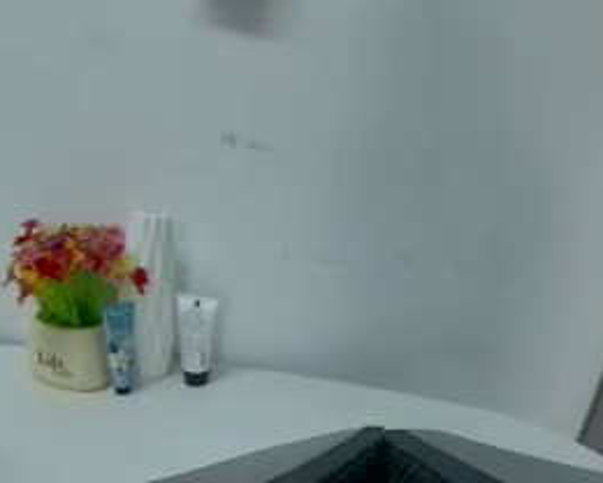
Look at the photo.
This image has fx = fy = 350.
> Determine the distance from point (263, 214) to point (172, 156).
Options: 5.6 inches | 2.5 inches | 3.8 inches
5.6 inches
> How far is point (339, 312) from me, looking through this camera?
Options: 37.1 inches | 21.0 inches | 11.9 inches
21.0 inches
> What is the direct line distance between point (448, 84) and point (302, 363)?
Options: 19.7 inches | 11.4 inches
19.7 inches
